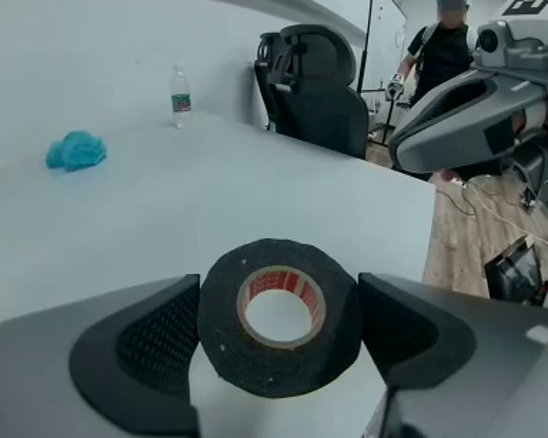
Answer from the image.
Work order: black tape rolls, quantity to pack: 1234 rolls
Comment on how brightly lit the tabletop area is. The tabletop area is brightly and fairly evenly lit.
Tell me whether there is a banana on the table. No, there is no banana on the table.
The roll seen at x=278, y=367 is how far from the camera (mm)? Approximately 79 mm.
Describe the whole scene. A gripper holds a roll of black tape above a white table, with a clear bottle and a crumpled blue item farther back. Behind the table are a black office chair and a person in dark clothing, and part of a grey and black robot arm is visible at the right. Cables and a dark object lie on the wood-look floor.
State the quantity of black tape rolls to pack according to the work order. The work order calls for 1234 rolls of black tape to be packed.
